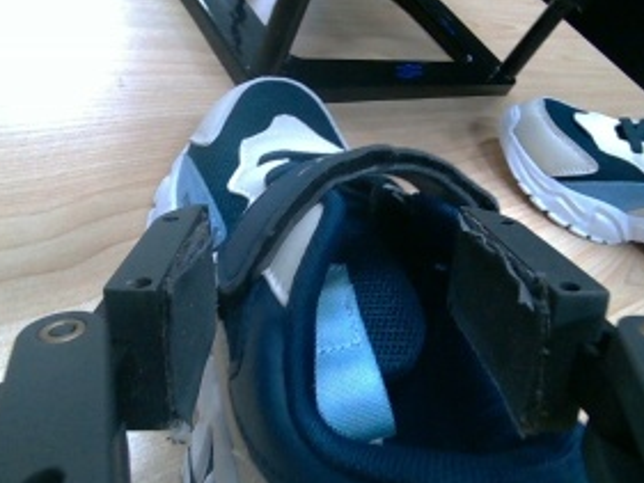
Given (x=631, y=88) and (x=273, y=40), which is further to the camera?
(x=631, y=88)

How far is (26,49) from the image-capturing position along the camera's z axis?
9.37 inches

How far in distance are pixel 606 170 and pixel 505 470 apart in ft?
0.98

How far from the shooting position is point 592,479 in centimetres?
7.4

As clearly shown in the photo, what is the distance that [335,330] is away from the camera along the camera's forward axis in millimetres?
139

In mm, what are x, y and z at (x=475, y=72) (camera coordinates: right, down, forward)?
(125, -138, 411)

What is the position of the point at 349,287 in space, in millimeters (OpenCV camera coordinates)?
(8, 14, 148)

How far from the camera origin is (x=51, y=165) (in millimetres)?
204

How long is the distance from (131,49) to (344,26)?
0.18m

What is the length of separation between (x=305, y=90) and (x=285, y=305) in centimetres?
15.0

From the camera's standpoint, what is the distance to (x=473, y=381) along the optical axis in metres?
0.12

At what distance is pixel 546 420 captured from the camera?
0.08 m

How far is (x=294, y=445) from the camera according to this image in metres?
0.09

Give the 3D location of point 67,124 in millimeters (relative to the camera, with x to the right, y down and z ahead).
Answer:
(-115, -53, 220)

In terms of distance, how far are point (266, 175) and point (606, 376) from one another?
0.12 metres

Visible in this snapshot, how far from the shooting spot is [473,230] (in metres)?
0.11

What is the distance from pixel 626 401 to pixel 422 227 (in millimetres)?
84

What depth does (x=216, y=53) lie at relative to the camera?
0.30 meters

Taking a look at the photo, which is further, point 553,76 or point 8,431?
point 553,76

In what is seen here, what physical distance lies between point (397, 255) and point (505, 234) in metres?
0.06

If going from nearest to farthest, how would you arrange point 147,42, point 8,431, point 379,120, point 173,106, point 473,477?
point 8,431, point 473,477, point 173,106, point 147,42, point 379,120

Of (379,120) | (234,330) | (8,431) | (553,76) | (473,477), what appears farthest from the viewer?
(553,76)

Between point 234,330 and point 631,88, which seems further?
point 631,88
